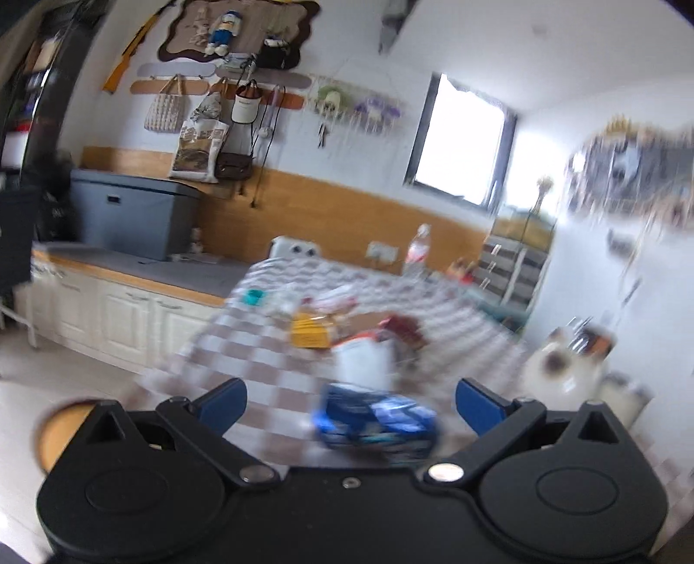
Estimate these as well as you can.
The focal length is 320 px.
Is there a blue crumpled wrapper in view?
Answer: yes
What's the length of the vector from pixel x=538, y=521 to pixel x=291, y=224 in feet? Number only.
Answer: 5.8
